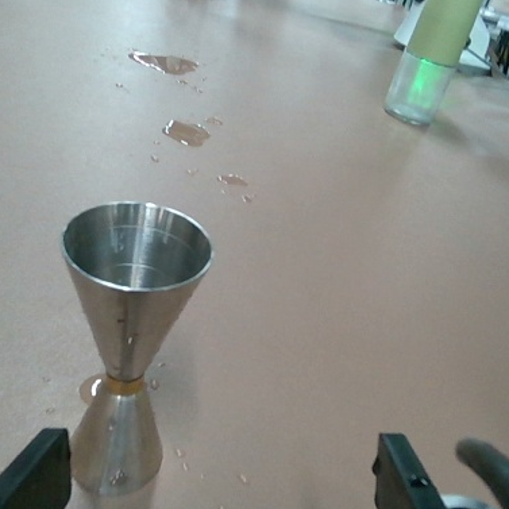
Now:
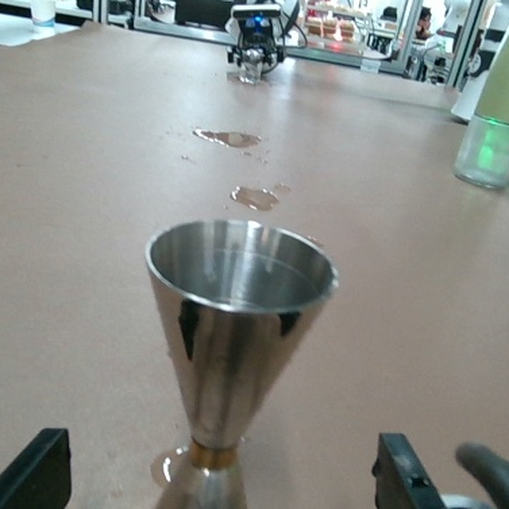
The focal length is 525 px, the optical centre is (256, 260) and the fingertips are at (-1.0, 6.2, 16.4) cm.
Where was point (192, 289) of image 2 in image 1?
[102, 260]
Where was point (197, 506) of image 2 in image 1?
[112, 422]
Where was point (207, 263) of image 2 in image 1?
[113, 237]
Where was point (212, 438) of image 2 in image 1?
[120, 373]
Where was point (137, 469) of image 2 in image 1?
[67, 390]
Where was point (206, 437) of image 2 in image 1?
[115, 372]
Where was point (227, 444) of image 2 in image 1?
[134, 377]
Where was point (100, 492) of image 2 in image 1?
[36, 410]
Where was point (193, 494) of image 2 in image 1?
[109, 413]
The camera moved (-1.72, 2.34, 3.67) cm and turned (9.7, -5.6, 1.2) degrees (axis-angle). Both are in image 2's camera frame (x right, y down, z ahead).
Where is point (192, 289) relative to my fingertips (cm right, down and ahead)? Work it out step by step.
In image 1: (102, 260)
Lens distortion: small
With the camera's turn undone = (102, 260) rotated by (-9.7, 5.6, -1.2) degrees = (156, 351)
Parallax in y = 351 - 289 = 62 px
Pixels from centre = 351 - 260 = 91 px
Depth = (focal length * move down - pixels from centre * move ahead) / parallax = (525 * 2.34 - 91 * 3.67) / 62 = (1228.5 - 333.97) / 62 = 894.53 / 62 = 14.4 cm
Right of the camera = (x - centre x) * depth / focal length = (192 - 256) * 14.4 / 525 = -1.8 cm
Down from the camera = (y - centre y) * depth / focal length = (289 - 260) * 14.4 / 525 = 0.8 cm
From the fingertips = (right, down, depth) - fingertips = (-1.8, 0.8, 14.4) - (-1.0, 6.2, 16.4) = (-0.8, -5.4, -2.0) cm
Would closing now pinch that exact spot? no
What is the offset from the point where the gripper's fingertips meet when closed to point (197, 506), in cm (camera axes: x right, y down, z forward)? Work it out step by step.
In image 1: (112, 422)
Lens distortion: small
With the camera's turn undone = (112, 422) rotated by (-9.7, 5.6, -1.2) degrees = (162, 523)
Parallax in x = 162 - 197 = -35 px
Pixels from centre = 162 - 256 = -94 px
Depth = (focal length * move right - pixels from centre * move ahead) / parallax = (525 * (-1.72) - (-94) * 3.67) / (-35) = (-903 - (-344.98)) / (-35) = -558.02 / (-35) = 15.9 cm
Right of the camera = (x - centre x) * depth / focal length = (197 - 256) * 15.9 / 525 = -1.8 cm
Down from the camera = (y - centre y) * depth / focal length = (506 - 260) * 15.9 / 525 = 7.5 cm
From the fingertips = (right, down, depth) - fingertips = (-1.8, 7.5, 15.9) - (-1.0, 6.2, 16.4) = (-0.8, 1.3, -0.5) cm
Would closing now pinch that exact spot? maybe
